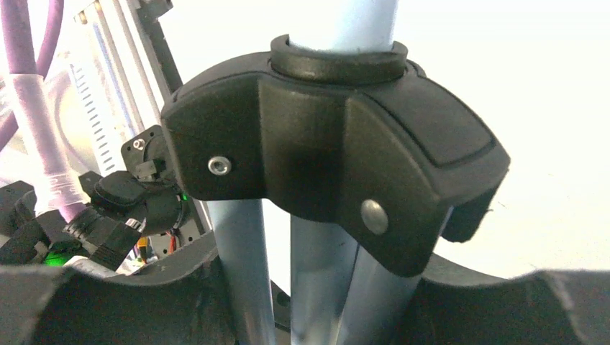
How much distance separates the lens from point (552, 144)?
27.5 cm

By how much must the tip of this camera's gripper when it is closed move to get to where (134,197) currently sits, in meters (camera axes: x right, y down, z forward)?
(-0.154, 0.005, 0.127)

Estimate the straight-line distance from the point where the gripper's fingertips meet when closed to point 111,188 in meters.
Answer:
0.204

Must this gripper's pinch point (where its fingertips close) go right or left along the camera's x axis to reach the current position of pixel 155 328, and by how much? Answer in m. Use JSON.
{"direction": "left", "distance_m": 0.025}

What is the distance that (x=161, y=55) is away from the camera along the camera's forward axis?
0.406 metres

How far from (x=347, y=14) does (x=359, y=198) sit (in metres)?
0.032

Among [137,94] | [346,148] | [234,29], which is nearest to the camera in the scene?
[346,148]

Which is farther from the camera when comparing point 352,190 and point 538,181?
point 538,181

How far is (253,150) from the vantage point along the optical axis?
61mm

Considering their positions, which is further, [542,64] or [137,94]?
[137,94]

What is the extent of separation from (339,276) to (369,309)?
0.036ft

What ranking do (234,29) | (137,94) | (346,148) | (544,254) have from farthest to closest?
(137,94)
(234,29)
(544,254)
(346,148)

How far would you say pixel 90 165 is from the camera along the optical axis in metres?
0.424

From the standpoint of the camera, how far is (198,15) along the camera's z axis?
0.381 metres

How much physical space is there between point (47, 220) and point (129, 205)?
0.223ft

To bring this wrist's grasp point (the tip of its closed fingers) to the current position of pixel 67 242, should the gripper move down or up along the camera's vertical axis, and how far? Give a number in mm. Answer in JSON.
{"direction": "down", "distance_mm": 32}

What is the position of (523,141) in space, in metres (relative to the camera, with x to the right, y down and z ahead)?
(0.197, -0.028, 0.281)

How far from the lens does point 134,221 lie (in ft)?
0.872

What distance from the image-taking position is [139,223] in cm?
27.0

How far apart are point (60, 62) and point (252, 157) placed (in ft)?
1.776

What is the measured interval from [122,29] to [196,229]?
288 mm

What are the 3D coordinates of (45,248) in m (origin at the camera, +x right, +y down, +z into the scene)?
(-0.179, 0.052, 0.209)

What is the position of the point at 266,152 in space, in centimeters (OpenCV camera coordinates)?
(-0.8, -0.4, 6.0)

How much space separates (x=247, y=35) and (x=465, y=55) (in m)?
0.236

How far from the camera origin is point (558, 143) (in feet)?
0.896

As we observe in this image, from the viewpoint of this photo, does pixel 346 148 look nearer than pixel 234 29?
Yes

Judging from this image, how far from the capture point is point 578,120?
26.9 centimetres
